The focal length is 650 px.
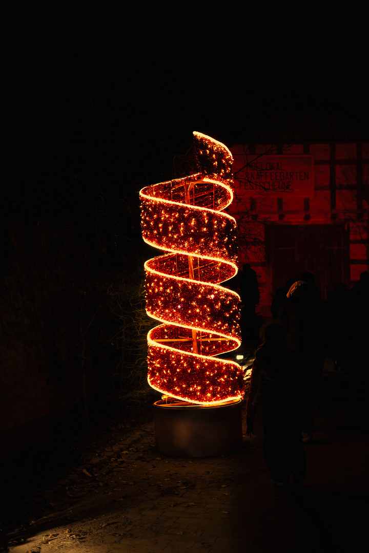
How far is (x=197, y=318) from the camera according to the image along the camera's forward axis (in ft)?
23.2

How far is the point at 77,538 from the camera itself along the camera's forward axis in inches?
197

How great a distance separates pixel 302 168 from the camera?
1950cm

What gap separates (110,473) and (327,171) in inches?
581

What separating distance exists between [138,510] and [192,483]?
2.81ft

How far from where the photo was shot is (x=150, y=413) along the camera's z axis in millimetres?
9734

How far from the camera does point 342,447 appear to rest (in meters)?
7.38

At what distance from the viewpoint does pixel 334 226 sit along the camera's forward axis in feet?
64.2

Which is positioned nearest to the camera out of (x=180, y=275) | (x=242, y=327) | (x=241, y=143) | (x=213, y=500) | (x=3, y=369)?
(x=213, y=500)

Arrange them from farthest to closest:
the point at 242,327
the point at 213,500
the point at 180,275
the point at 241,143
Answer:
the point at 241,143 > the point at 242,327 > the point at 180,275 > the point at 213,500

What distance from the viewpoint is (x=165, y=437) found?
23.8 ft

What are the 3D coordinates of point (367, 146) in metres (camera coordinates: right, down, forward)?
(5.52, -3.93, 19.61)

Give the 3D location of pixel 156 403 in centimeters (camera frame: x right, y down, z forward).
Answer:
(-33, 150, 768)

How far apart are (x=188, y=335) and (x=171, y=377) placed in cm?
230

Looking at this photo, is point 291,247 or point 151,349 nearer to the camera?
point 151,349

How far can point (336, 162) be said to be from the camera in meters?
19.7

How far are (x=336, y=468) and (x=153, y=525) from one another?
89.3 inches

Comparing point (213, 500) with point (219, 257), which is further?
point (219, 257)

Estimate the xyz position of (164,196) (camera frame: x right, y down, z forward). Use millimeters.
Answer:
(-239, -971, 7875)

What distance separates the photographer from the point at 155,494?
5.97 m

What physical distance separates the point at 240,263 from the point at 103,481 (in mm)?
12960

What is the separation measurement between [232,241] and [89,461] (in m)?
2.94

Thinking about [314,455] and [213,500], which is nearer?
[213,500]
